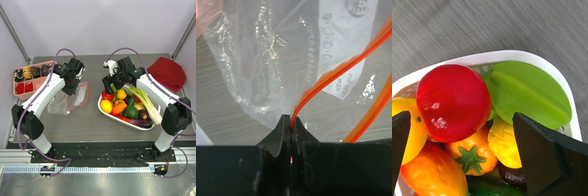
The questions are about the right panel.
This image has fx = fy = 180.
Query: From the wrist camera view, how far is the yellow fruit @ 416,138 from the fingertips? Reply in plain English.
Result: Something like 2.8 inches.
